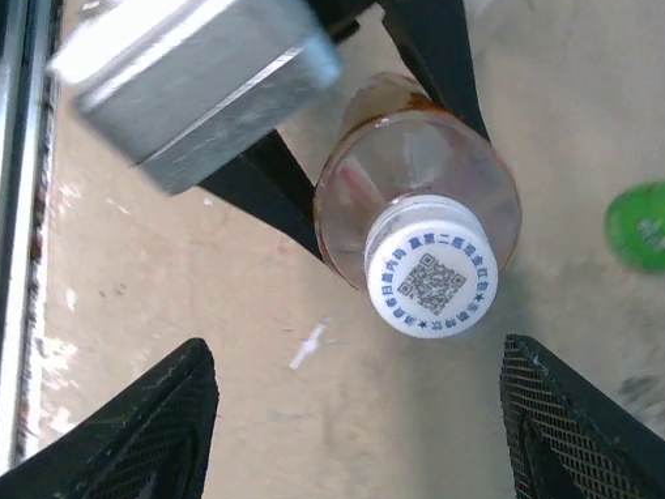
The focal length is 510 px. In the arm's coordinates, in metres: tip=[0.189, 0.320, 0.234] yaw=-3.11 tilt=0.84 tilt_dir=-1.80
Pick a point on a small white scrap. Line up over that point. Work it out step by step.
Small white scrap: pixel (307, 348)
Where the gripper would land: (254, 361)
Offset right in the image ≈ 0.032 m
Offset up in the image ≈ 0.008 m
Image right, in the arm's axes = (cos(yaw), sin(yaw)) = (cos(-3.11), sin(-3.11)) = (-1.000, -0.032)
Image up, in the arm's axes = (-sin(yaw), cos(yaw)) = (0.032, -1.000)
Move = offset right * image right + offset up * image up = 0.032 * (-1.000, -0.032) + 0.008 * (0.032, -1.000) = (-0.032, -0.009) m
Target = tip + move = (0.189, 0.320) + (-0.032, -0.009) = (0.157, 0.311) m
Distance to move = sqrt((-0.032)^2 + (-0.009)^2) = 0.033 m
Already lined up (within 0.02 m)? 0.033 >= 0.02, so no
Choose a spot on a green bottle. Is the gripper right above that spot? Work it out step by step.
Green bottle: pixel (661, 224)
Where the gripper would land: (254, 361)
Offset right in the image ≈ 0.268 m
Offset up in the image ≈ 0.089 m
Image right, in the arm's axes = (cos(yaw), sin(yaw)) = (cos(-3.11), sin(-3.11)) = (-1.000, -0.032)
Image up, in the arm's axes = (-sin(yaw), cos(yaw)) = (0.032, -1.000)
Move = offset right * image right + offset up * image up = 0.268 * (-1.000, -0.032) + 0.089 * (0.032, -1.000) = (-0.265, -0.098) m
Target = tip + move = (0.189, 0.320) + (-0.265, -0.098) = (-0.076, 0.222) m
Distance to move = sqrt((-0.265)^2 + (-0.098)^2) = 0.283 m
Lined up (within 0.02 m)? 0.283 >= 0.02, so no
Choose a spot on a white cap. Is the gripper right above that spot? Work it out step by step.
White cap: pixel (430, 257)
Where the gripper would land: (254, 361)
Offset right in the image ≈ 0.018 m
Offset up in the image ≈ 0.021 m
Image right, in the arm's axes = (cos(yaw), sin(yaw)) = (cos(-3.11), sin(-3.11)) = (-1.000, -0.032)
Image up, in the arm's axes = (-sin(yaw), cos(yaw)) = (0.032, -1.000)
Move = offset right * image right + offset up * image up = 0.018 * (-1.000, -0.032) + 0.021 * (0.032, -1.000) = (-0.017, -0.022) m
Target = tip + move = (0.189, 0.320) + (-0.017, -0.022) = (0.172, 0.298) m
Distance to move = sqrt((-0.017)^2 + (-0.022)^2) = 0.028 m
Lined up (within 0.02 m)? 0.028 >= 0.02, so no
